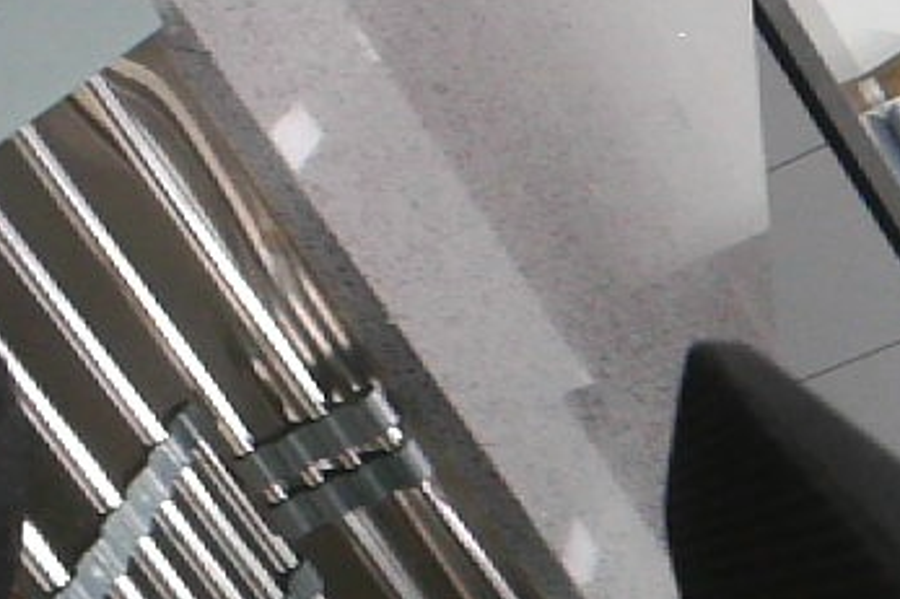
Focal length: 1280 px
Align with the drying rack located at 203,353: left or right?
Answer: Left.
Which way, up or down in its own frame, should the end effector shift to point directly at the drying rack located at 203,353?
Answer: Down.
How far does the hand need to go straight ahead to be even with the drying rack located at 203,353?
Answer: About 26.5 centimetres.
